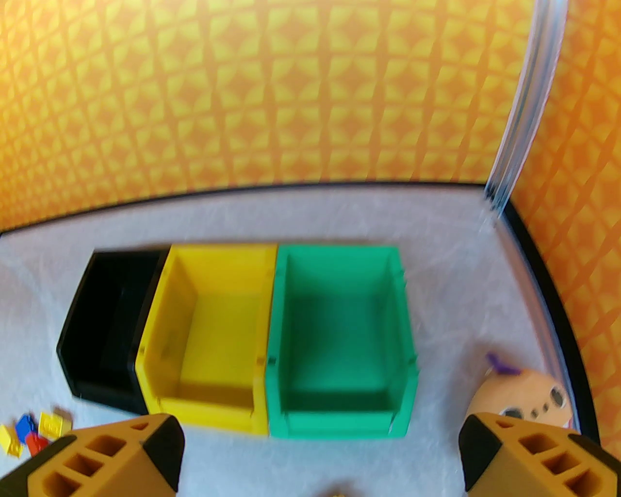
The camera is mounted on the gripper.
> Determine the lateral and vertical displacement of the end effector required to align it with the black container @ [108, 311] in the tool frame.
Left by 26.7cm, then down by 12.8cm.
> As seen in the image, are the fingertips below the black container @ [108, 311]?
Yes.
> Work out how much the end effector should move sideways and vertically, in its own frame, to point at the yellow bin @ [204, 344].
Left by 12.4cm, then down by 14.8cm.
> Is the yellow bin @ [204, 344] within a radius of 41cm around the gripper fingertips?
Yes.
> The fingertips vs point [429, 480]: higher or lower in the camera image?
Higher.
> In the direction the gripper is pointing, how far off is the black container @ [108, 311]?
About 23.3cm.
